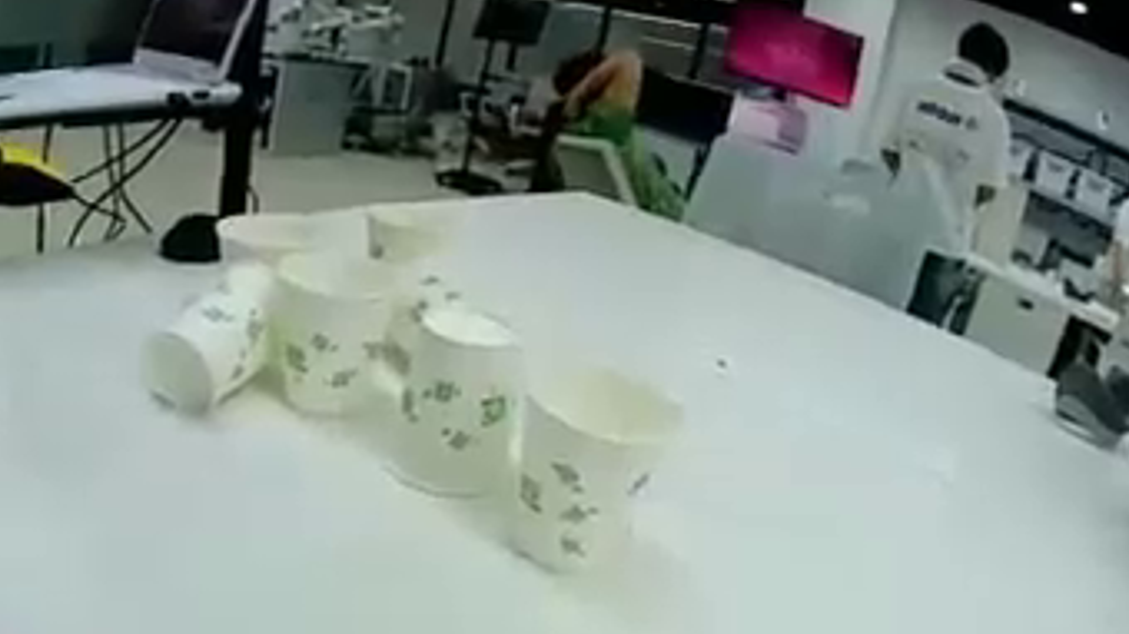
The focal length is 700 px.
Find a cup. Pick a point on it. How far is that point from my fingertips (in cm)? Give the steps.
Where the fingertips would meet: pixel (574, 615), depth ≈ 12.8 cm
Cup: pixel (602, 429), depth ≈ 31.4 cm
Ahead = object depth - fingertip depth = 31.4 - 12.8 = 18.6 cm
Right of the fingertips ≈ 2.8 cm
Down from the fingertips ≈ -1.0 cm
Straight-line distance = √(ahead² + right² + down²) = √(18.6² + 2.8² + (-1.0)²) = 18.8 cm
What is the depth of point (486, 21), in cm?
425.8
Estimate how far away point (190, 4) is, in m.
0.653
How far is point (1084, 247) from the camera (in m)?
3.641
